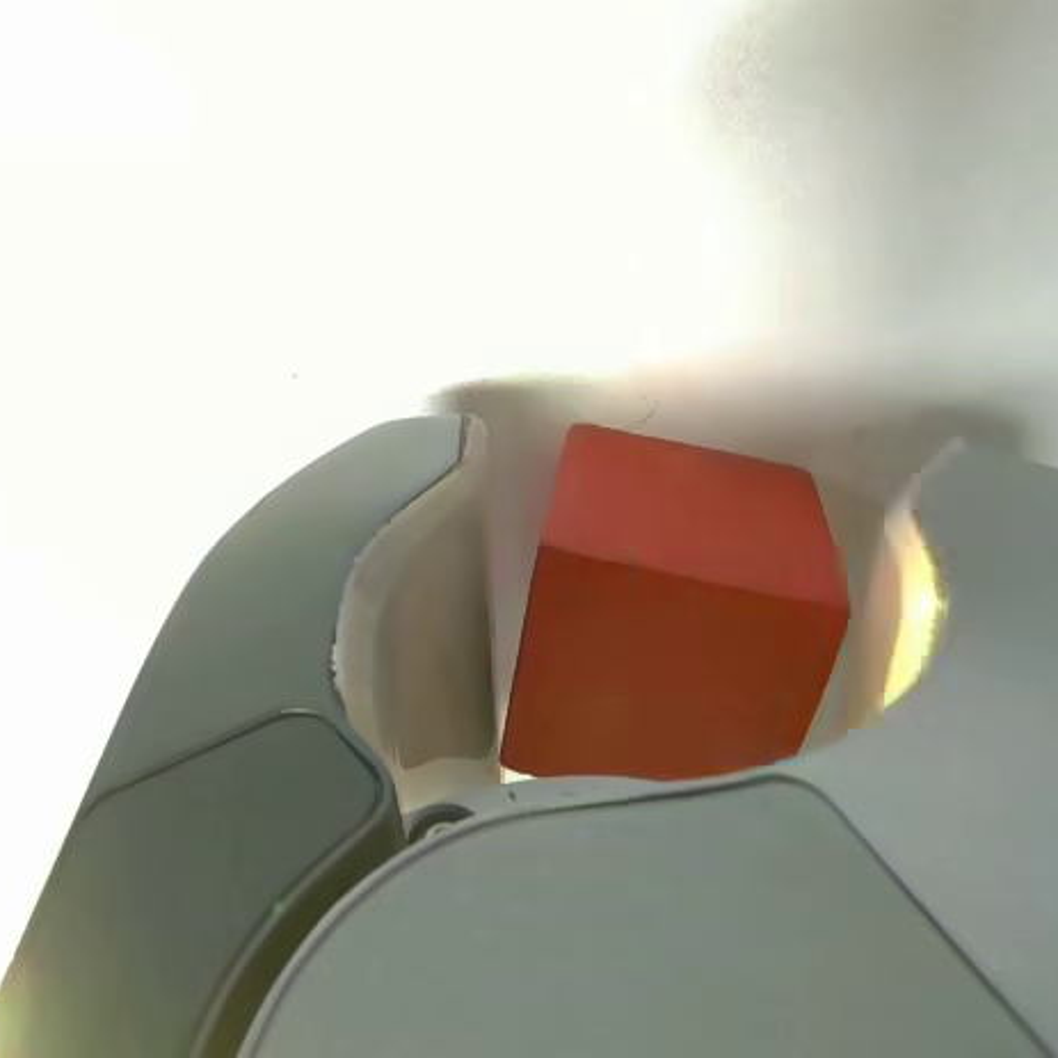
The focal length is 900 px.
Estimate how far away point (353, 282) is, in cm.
14.2
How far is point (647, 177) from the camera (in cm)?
12.6
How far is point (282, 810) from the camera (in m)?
0.067
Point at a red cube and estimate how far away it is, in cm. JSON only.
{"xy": [688, 599], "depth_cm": 11.3}
